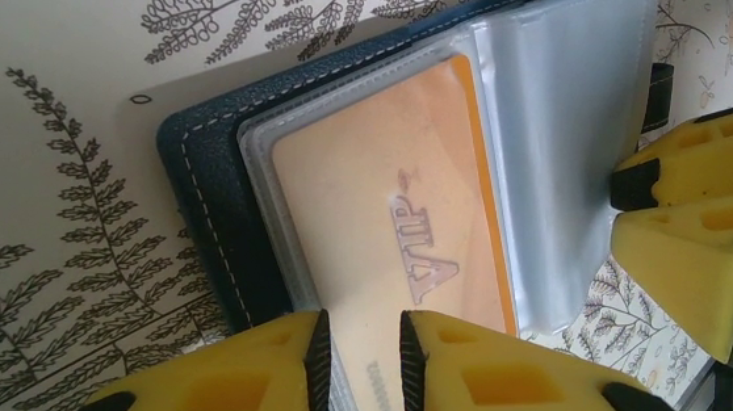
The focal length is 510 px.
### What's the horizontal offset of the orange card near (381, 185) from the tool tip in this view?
Right 0.3 cm.

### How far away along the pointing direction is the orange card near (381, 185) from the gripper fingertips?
2.4 cm.

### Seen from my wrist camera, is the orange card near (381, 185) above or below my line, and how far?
Up 1.7 cm.

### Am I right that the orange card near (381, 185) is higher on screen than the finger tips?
Yes.

